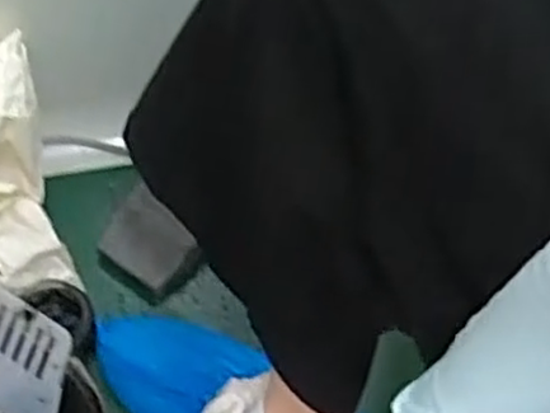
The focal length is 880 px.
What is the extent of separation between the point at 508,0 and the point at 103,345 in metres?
0.423

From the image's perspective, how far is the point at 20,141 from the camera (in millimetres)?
707

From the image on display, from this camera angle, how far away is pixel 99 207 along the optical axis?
2.570 ft

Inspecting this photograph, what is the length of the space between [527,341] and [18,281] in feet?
1.448

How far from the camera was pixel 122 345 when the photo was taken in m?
0.699

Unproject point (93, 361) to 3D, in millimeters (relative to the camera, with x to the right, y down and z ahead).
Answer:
(-147, 126, 696)

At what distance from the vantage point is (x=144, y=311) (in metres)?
0.756

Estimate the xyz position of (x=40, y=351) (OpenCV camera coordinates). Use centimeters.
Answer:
(-18.1, 11.1, 65.8)

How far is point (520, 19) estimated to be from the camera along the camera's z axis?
0.422m

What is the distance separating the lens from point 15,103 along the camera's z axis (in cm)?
67.8

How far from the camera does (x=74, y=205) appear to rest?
0.780m

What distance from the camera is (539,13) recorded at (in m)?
0.421

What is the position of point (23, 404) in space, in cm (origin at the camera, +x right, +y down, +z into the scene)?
(-19.9, 15.7, 67.2)

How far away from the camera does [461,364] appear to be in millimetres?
419
